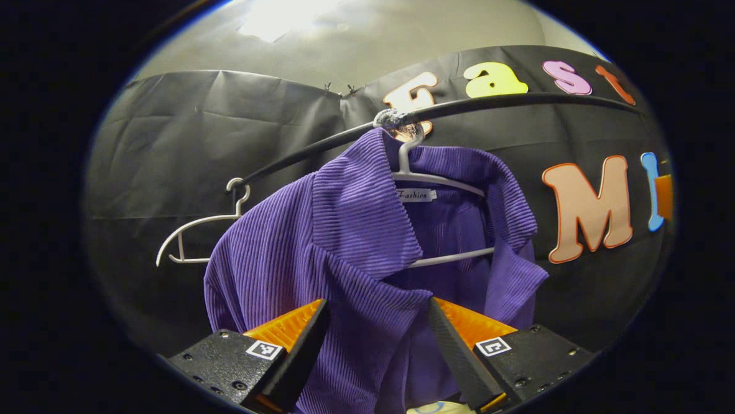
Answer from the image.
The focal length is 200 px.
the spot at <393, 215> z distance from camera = 139 millimeters.
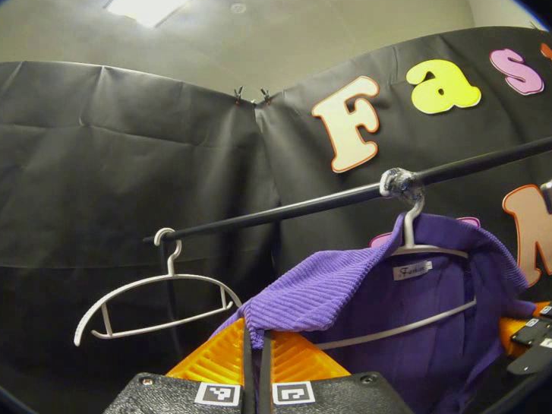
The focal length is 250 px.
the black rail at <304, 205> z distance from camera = 270 millimeters.
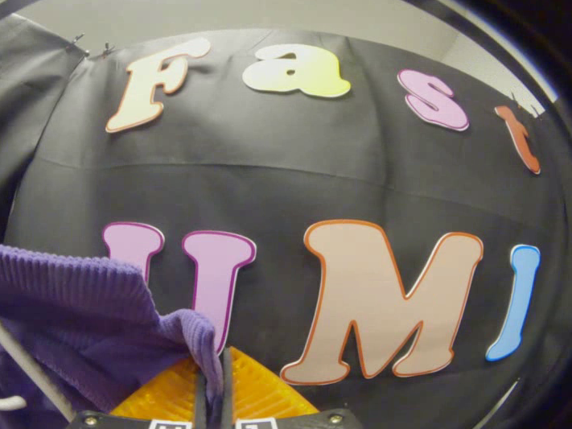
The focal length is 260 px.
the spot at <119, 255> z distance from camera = 388 millimeters.
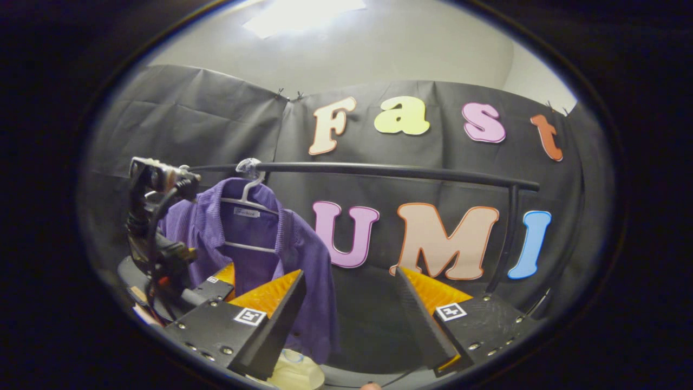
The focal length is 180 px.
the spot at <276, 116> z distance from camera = 900 millimeters.
